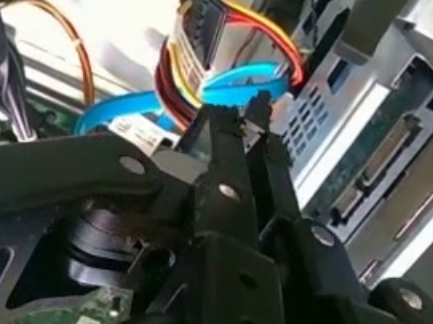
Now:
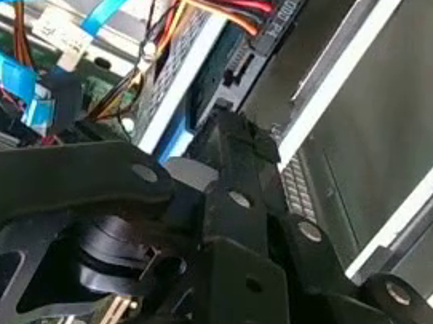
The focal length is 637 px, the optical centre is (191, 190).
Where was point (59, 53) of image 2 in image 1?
hidden
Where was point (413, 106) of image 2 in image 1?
out of view
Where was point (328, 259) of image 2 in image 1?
on the gripper
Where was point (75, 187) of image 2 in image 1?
on the gripper
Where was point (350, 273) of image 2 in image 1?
out of view
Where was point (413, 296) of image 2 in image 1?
on the gripper
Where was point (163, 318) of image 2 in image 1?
on the gripper
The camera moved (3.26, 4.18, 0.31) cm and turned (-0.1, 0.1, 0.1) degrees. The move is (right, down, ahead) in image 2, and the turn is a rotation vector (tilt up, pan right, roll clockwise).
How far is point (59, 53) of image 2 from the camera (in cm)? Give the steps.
In image 1: hidden, so can't triangulate
Depth ≈ 28.6 cm
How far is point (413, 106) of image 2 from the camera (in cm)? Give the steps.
In image 1: out of view, so can't triangulate
Depth ≈ 25.9 cm
